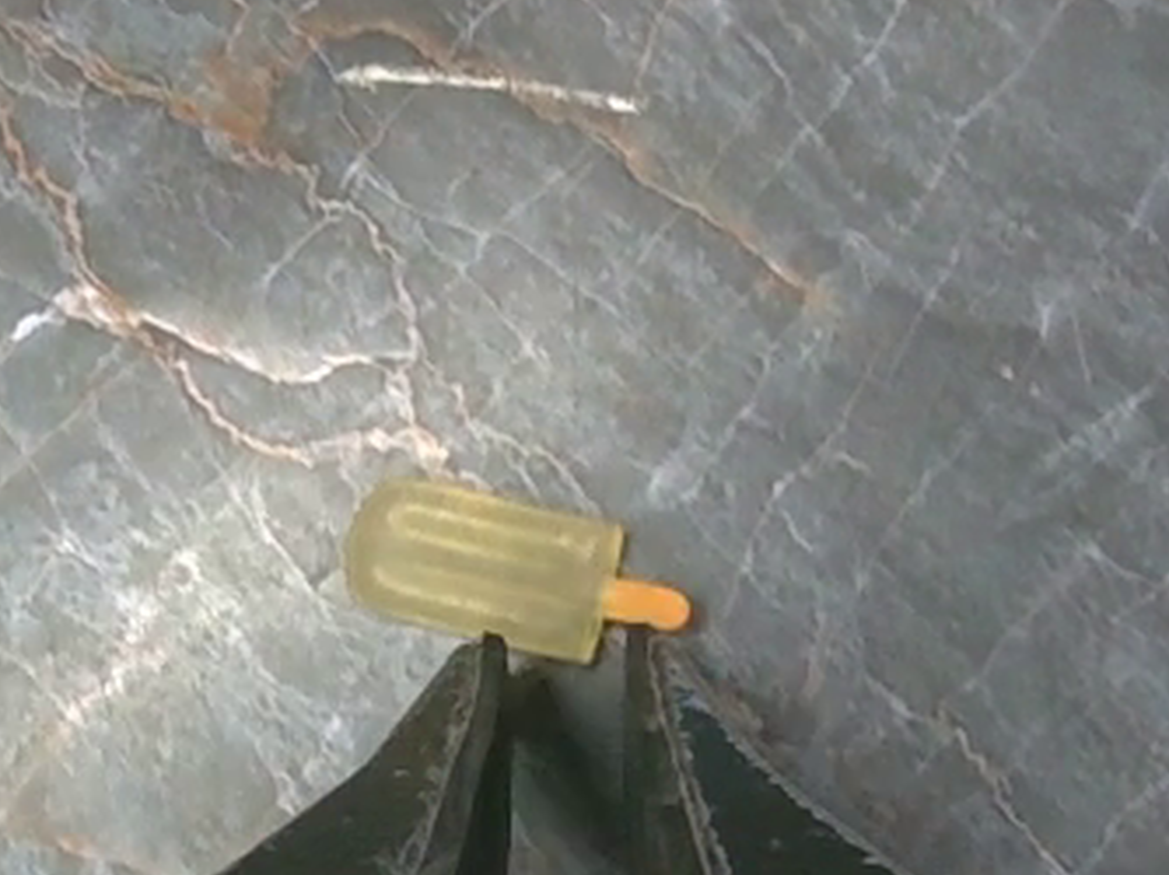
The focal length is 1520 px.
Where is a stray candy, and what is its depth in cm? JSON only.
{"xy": [481, 561], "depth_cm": 15.6}
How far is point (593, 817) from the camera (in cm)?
15.3
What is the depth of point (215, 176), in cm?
16.8
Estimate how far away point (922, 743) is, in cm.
15.0
